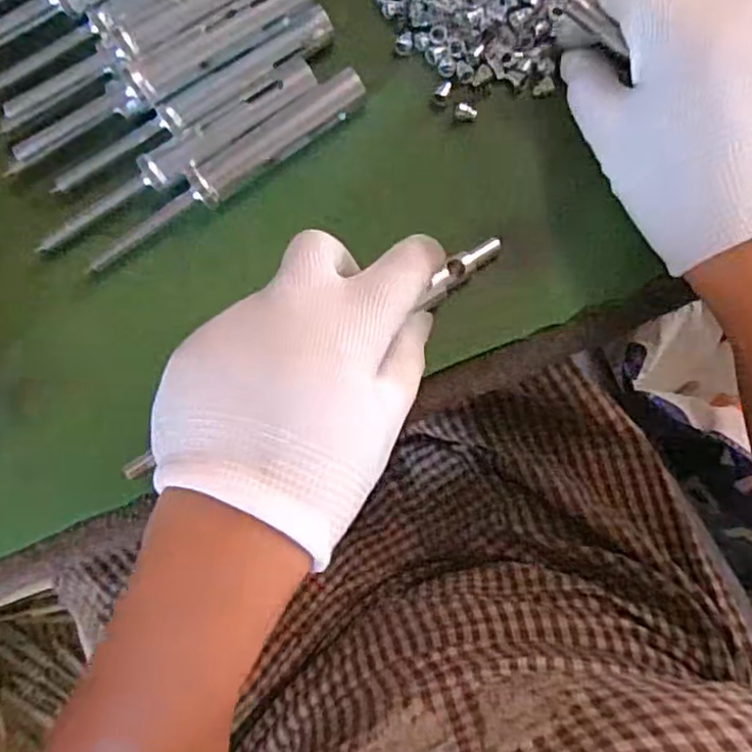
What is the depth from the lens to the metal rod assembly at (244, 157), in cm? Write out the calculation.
Opposite edges: (89, 267), (362, 83)
True size parallel to the image plane ≈ 14.7 cm
Size in the image = sqrt((362 - 89)^2 + (267 - 83)^2) = 329 px
Focal length ≈ 670 px
Depth = focal length * true size / size in the image = 670 * 14.7 / 329 = 29.9 cm
